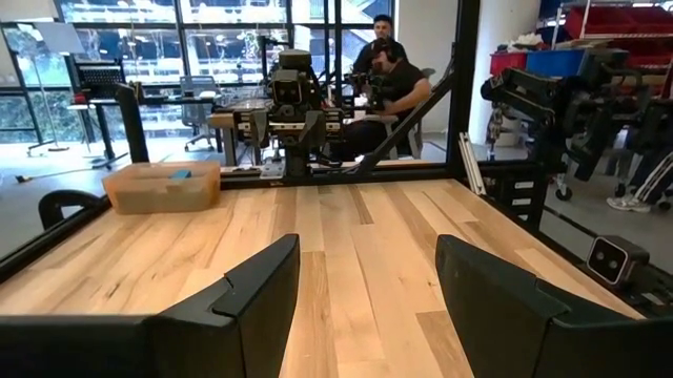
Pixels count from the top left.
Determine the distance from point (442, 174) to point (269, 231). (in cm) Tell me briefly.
Around 43.2 cm.
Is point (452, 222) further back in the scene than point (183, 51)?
Nope.
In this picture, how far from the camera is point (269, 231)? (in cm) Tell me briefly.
55.5 cm or so.
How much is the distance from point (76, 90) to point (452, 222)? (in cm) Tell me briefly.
405.4 cm
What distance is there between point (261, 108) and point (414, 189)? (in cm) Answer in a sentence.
It's about 35.5 cm.
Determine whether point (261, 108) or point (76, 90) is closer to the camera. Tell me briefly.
Should be point (261, 108).
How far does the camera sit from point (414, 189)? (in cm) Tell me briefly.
Somewhere near 71.9 cm.
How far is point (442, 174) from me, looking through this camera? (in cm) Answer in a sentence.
The camera is 78.6 cm from point (442, 174).
